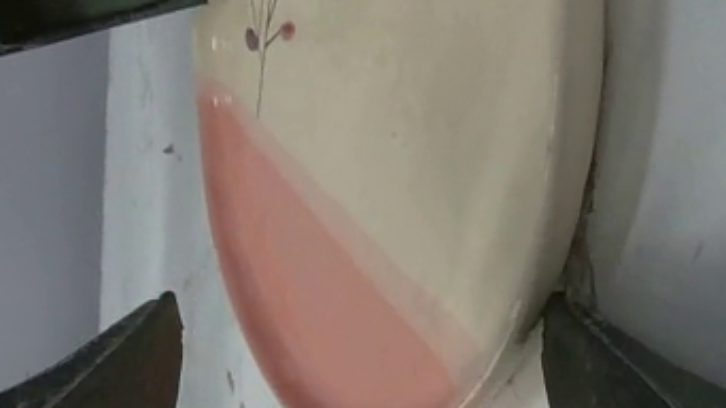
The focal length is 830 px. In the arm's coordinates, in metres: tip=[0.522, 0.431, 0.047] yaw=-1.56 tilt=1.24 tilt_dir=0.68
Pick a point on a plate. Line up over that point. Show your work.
Plate: pixel (402, 28)
Spot straight below the gripper: (482, 303)
Offset right in the image ≈ -0.032 m
Offset up in the image ≈ 0.058 m
Image right, in the arm's axes = (cos(yaw), sin(yaw)) = (cos(-1.56), sin(-1.56)) = (0.011, -1.000)
Image up, in the arm's axes = (-sin(yaw), cos(yaw)) = (1.000, 0.011)
Move = offset right * image right + offset up * image up = -0.032 * (0.011, -1.000) + 0.058 * (1.000, 0.011) = (0.058, 0.033) m
Goal = tip + move = (0.522, 0.431) + (0.058, 0.033) = (0.580, 0.464) m
Length of the move = sqrt(0.058^2 + 0.033^2) = 0.067 m
Lined up to begin with (within 0.02 m)? 0.067 >= 0.02, so no
